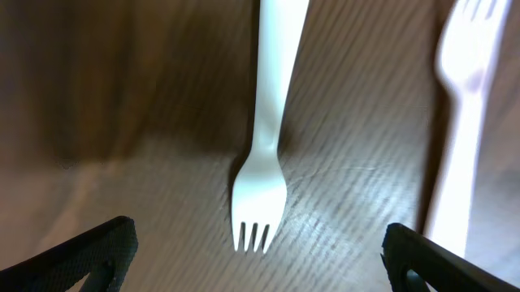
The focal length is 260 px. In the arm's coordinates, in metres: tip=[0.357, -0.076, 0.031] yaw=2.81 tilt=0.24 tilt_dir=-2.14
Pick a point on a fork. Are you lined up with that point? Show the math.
Fork: pixel (258, 199)
Where the gripper would land: (253, 202)
Offset right in the picture ≈ 0.003 m
Offset up in the picture ≈ 0.002 m
Picture right, in the arm's axes = (cos(yaw), sin(yaw)) = (cos(2.81), sin(2.81)) = (-0.946, 0.326)
Picture up, in the arm's axes = (-sin(yaw), cos(yaw)) = (-0.326, -0.946)
Move = offset right × picture right + offset up × picture up = 0.003 × (-0.946, 0.326) + 0.002 × (-0.326, -0.946) = (-0.003, -0.001) m
Target = tip + move = (0.357, -0.076) + (-0.003, -0.001) = (0.354, -0.077) m
Length of the move = √((-0.003)² + (-0.001)²) = 0.003 m
Lined up (within 0.02 m)? 0.003 < 0.02, so yes
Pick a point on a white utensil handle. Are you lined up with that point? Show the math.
White utensil handle: pixel (277, 53)
Where the gripper would land: (253, 202)
Offset right in the picture ≈ 0.011 m
Offset up in the picture ≈ 0.070 m
Picture right, in the arm's axes = (cos(yaw), sin(yaw)) = (cos(2.81), sin(2.81)) = (-0.946, 0.326)
Picture up, in the arm's axes = (-sin(yaw), cos(yaw)) = (-0.326, -0.946)
Move = offset right × picture right + offset up × picture up = 0.011 × (-0.946, 0.326) + 0.070 × (-0.326, -0.946) = (-0.033, -0.063) m
Target = tip + move = (0.357, -0.076) + (-0.033, -0.063) = (0.324, -0.139) m
Length of the move = √((-0.033)² + (-0.063)²) = 0.071 m
Lined up (within 0.02 m)? 0.071 ≥ 0.02, so no
